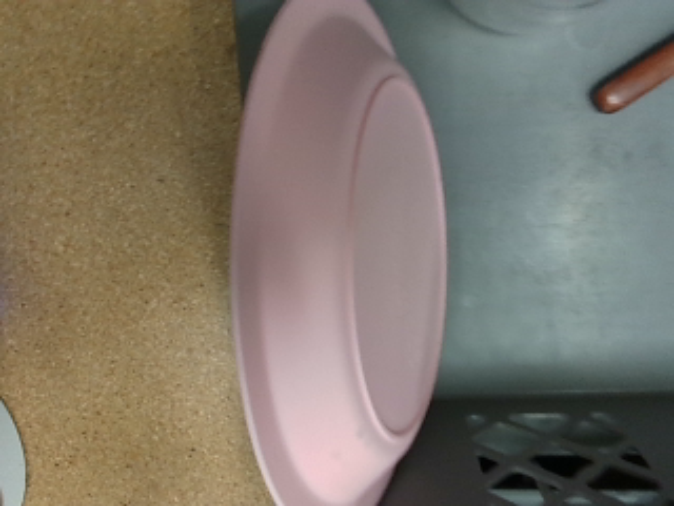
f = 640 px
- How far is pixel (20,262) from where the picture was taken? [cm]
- 34.4 cm
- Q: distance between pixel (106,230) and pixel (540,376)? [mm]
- 227 mm
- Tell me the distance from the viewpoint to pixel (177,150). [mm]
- 329 mm
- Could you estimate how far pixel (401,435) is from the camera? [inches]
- 7.5 in
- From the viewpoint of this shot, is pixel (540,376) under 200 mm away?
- No
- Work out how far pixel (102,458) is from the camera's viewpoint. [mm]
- 359 mm
